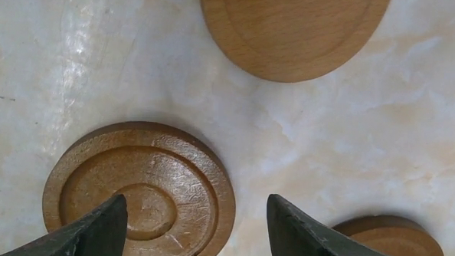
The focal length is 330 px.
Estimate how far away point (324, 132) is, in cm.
18.9
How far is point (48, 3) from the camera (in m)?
0.148
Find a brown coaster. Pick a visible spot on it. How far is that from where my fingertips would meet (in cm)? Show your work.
Where the fingertips would meet: pixel (196, 200), depth ≈ 14.9 cm
Brown coaster: pixel (139, 159), depth ≈ 18.0 cm
Forward = object depth − fingertip depth = 18.0 − 14.9 = 3.1 cm
Right of the fingertips ≈ -3.2 cm
Down from the fingertips ≈ -1.8 cm
Straight-line distance = √(forward² + right² + down²) = √(3.1² + (-3.2)² + (-1.8)²) = 4.8 cm
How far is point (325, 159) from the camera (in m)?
0.197
